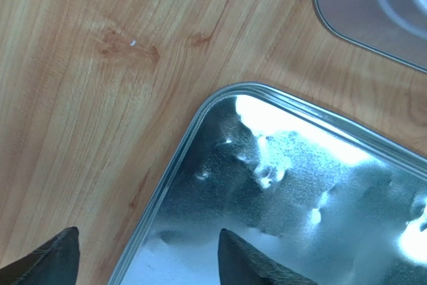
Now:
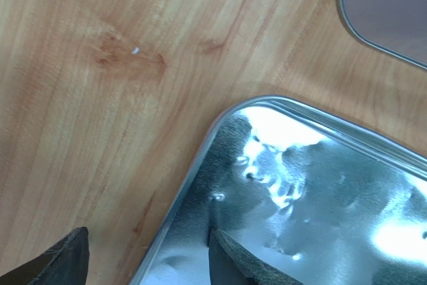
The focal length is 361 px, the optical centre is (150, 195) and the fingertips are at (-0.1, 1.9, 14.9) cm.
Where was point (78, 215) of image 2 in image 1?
[81, 189]
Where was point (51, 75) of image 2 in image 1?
[61, 63]
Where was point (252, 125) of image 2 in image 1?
[236, 110]
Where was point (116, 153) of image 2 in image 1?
[115, 133]
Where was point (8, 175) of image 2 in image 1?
[23, 150]
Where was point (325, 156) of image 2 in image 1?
[305, 142]
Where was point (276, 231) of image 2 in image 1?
[261, 211]
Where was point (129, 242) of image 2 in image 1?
[125, 215]
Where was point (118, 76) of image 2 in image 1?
[118, 65]
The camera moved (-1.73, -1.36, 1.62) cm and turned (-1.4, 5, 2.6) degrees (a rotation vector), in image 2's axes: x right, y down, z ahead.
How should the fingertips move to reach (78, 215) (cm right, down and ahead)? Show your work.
Match in image 1: (81, 189)
Lens distortion: small
With the camera's turn undone = (81, 189) rotated by (1.4, -5, -2.6) degrees = (47, 184)
Shift in x = 47 − 78 = -31 px
Pixels from centre = 47 − 150 = -103 px
Depth = (focal length × move right − pixels from centre × move ahead) ÷ shift = (361 × (-1.73) − (-103) × 1.62) ÷ (-31) = (-624.53 − (-166.86)) ÷ (-31) = -457.67 ÷ (-31) = 14.8 cm
Right of the camera = (x − centre x) × depth ÷ focal length = (78 − 150) × 14.8 ÷ 361 = -3.0 cm
Down from the camera = (y − centre y) × depth ÷ focal length = (215 − 195) × 14.8 ÷ 361 = 0.8 cm
From the fingertips = (right, down, depth) − fingertips = (-3.0, 0.8, 14.8) − (-0.1, 1.9, 14.9) = (-2.9, -1.1, -0.1) cm
Between the fingers? maybe
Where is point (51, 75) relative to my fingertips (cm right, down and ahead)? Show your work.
Match in image 1: (61, 63)
Lens distortion: small
With the camera's turn undone = (61, 63) rotated by (1.4, -5, -2.6) degrees = (19, 54)
Shift in x = 19 − 51 = -32 px
Pixels from centre = 19 − 150 = -131 px
Depth = (focal length × move right − pixels from centre × move ahead) ÷ shift = (361 × (-1.73) − (-131) × 1.62) ÷ (-32) = (-624.53 − (-212.22)) ÷ (-32) = -412.31 ÷ (-32) = 12.9 cm
Right of the camera = (x − centre x) × depth ÷ focal length = (51 − 150) × 12.9 ÷ 361 = -3.5 cm
Down from the camera = (y − centre y) × depth ÷ focal length = (75 − 195) × 12.9 ÷ 361 = -4.3 cm
From the fingertips = (right, down, depth) − fingertips = (-3.5, -4.3, 12.9) − (-0.1, 1.9, 14.9) = (-3.4, -6.2, -2.0) cm
Between the fingers? no
